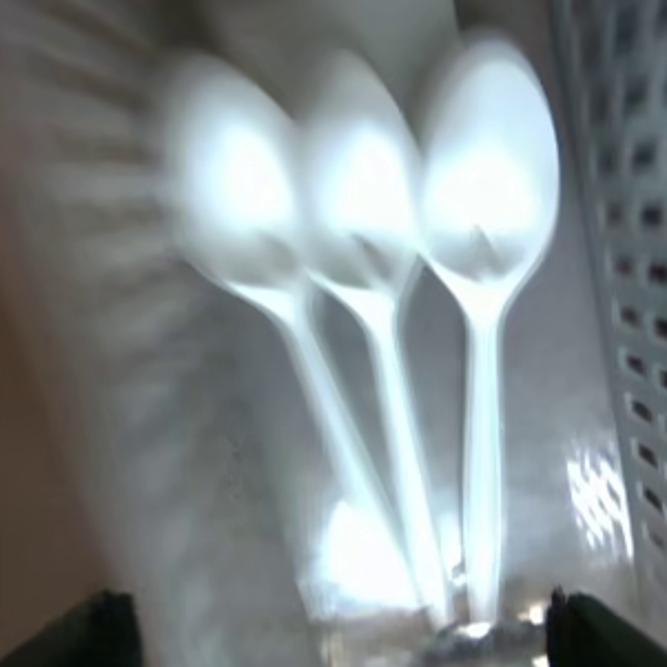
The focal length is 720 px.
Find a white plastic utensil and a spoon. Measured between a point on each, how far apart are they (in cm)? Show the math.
White plastic utensil: at (488, 142), depth ~ 17.1 cm
Spoon: at (231, 198), depth ~ 17.1 cm
Gap in the image plane ~ 6.2 cm
Depth gap = 17.1 - 17.1 = 0.0 cm
Straight-line distance = sqrt(gap in the image plane**2 + depth gap**2) = sqrt(6.2**2 + 0.0**2) = 6.2 cm
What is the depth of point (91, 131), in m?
0.185
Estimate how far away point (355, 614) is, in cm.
21.9
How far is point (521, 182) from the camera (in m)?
0.175
